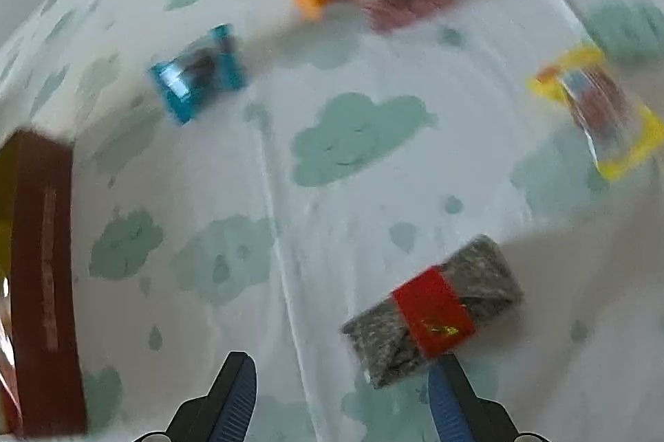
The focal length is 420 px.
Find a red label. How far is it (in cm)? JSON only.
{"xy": [431, 309], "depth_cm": 13.4}
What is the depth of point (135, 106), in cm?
27.2
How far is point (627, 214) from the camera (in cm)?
14.5
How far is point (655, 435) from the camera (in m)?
0.123
